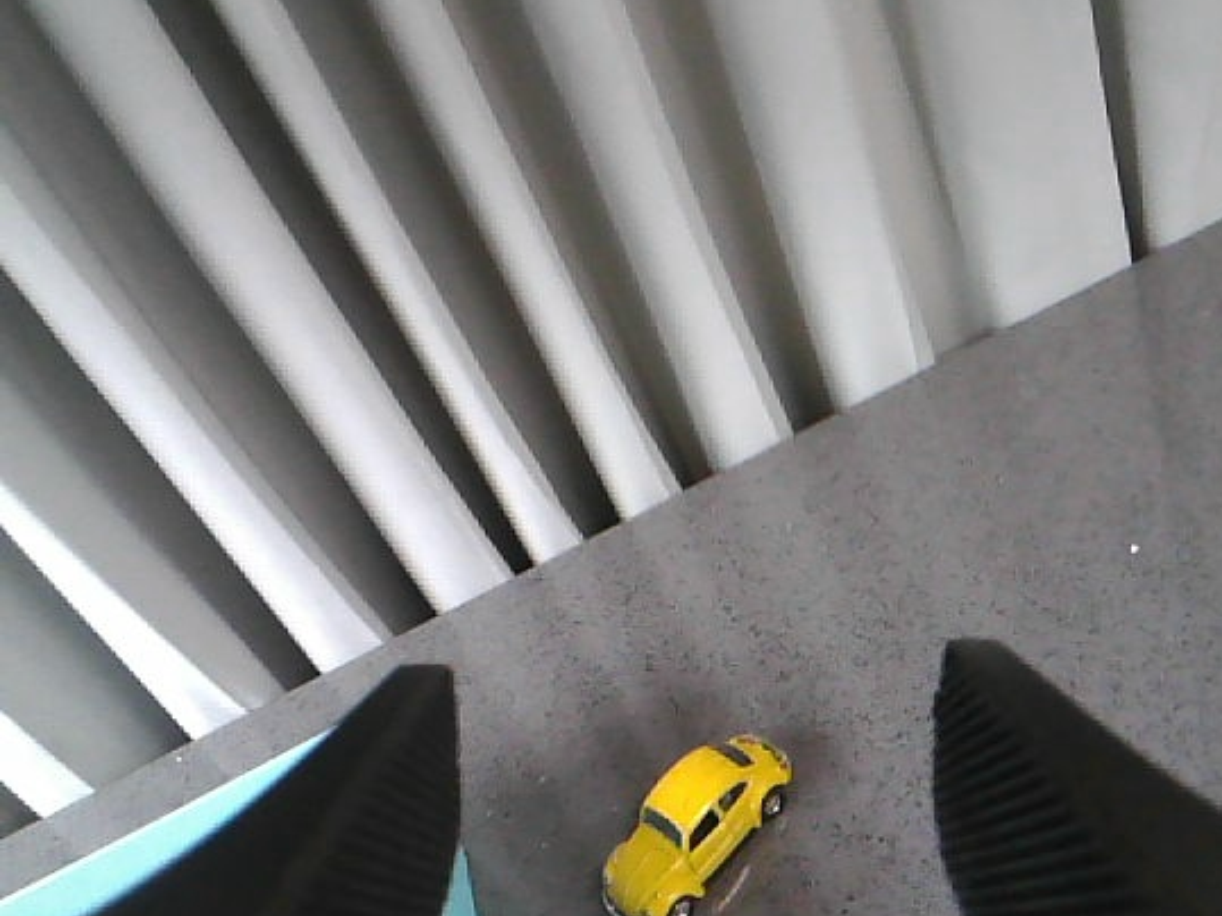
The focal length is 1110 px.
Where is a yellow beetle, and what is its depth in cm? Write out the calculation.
Pixel: (717, 794)
Opposite edges: (650, 794), (726, 859)
Span in the image = √((726 - 650)² + (859 - 794)²) = 100 px
Actual span ≈ 4.8 cm
Depth = focal length × actual span / span in the image = 1110 × 4.8 / 100 = 53.3 cm
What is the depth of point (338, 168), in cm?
65.1
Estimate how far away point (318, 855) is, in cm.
7.9
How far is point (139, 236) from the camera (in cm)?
66.8
